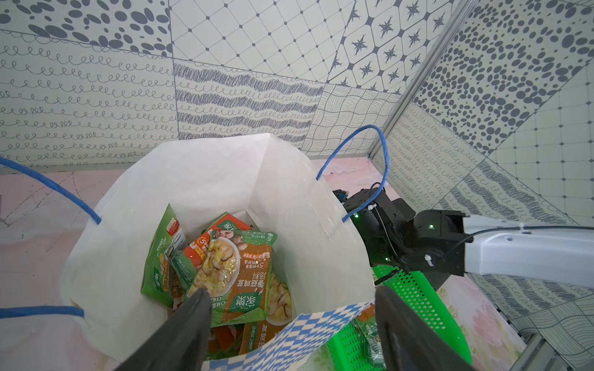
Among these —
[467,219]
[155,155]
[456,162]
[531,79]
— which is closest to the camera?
[155,155]

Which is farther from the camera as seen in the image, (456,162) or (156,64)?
(456,162)

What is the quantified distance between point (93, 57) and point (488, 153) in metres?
1.016

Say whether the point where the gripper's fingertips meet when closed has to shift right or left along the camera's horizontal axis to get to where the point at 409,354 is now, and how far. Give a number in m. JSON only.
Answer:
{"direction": "right", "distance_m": 0.040}

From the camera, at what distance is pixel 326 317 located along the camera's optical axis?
18.2 centimetres

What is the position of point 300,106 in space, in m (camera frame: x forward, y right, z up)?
(0.667, 0.024, 0.224)

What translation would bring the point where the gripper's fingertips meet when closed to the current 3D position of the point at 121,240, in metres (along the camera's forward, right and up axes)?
(0.122, -0.180, -0.008)

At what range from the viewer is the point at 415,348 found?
66mm

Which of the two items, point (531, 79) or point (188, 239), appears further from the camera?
point (531, 79)

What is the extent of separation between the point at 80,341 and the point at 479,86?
3.519ft

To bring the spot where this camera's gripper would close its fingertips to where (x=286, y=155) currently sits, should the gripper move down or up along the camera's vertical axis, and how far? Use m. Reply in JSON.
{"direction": "up", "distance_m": 0.090}

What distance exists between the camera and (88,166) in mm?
519

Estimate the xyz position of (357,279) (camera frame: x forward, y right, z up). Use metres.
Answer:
(0.231, 0.072, -0.103)

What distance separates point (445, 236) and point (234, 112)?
21.60 inches

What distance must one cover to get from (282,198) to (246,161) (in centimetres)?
9.0

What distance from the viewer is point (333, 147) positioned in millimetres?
869

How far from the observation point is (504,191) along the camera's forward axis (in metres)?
0.606

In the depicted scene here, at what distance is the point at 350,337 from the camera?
0.423 metres

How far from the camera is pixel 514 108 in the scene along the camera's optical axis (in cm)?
57.3

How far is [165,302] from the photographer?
303 millimetres

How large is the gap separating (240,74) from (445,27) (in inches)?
27.21

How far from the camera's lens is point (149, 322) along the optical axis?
0.857 feet

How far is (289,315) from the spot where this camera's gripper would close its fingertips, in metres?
0.332

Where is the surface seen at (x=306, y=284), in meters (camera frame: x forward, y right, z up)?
(0.342, 0.022, -0.160)

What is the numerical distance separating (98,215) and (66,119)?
0.442 meters

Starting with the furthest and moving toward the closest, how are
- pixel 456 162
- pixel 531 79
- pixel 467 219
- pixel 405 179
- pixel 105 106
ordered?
pixel 405 179 > pixel 456 162 > pixel 531 79 > pixel 105 106 > pixel 467 219

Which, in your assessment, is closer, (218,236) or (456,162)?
(218,236)
